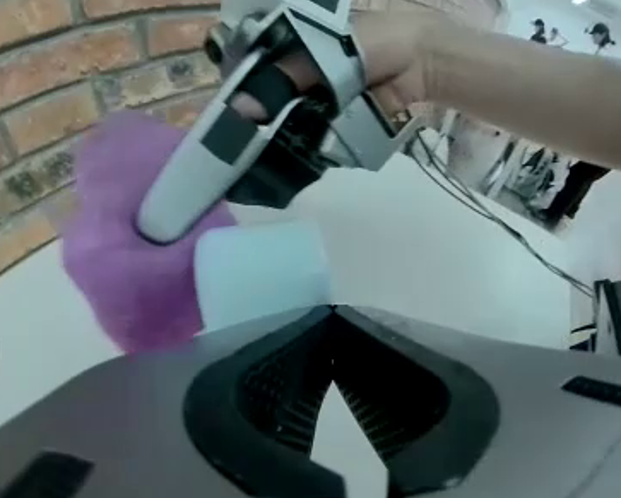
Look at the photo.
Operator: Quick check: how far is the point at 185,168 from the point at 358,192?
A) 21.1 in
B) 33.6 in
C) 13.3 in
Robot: C)
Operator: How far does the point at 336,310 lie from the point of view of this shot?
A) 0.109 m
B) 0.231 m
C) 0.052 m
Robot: A)
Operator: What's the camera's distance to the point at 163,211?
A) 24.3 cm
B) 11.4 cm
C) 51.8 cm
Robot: B)
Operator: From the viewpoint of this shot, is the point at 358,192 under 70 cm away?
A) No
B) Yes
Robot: B)
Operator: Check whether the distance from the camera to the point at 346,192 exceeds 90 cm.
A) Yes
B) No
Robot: B)
